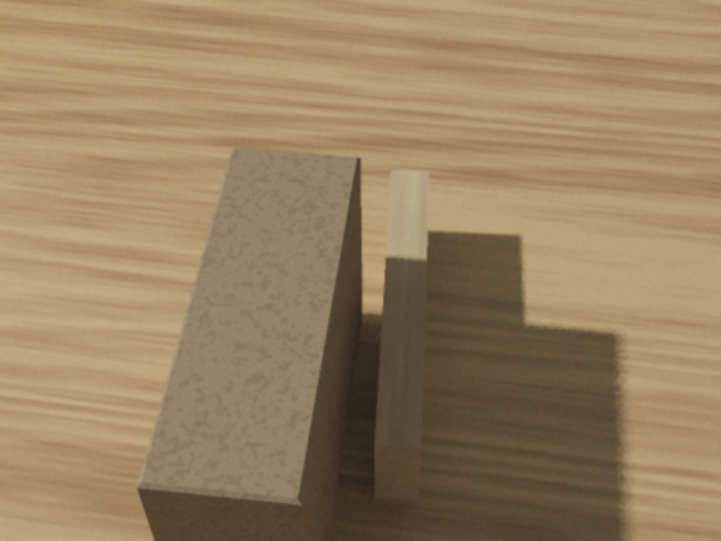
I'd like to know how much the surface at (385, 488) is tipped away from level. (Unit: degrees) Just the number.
90

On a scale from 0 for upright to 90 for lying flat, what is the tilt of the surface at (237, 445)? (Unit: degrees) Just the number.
90

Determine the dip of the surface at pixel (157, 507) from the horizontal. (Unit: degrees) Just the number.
90

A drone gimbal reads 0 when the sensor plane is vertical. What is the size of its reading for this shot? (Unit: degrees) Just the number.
50

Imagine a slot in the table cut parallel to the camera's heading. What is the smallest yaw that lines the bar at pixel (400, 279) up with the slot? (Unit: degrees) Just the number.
4

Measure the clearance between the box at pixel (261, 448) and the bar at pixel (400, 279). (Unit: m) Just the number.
0.006

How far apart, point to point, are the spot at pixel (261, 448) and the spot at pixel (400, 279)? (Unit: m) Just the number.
0.083

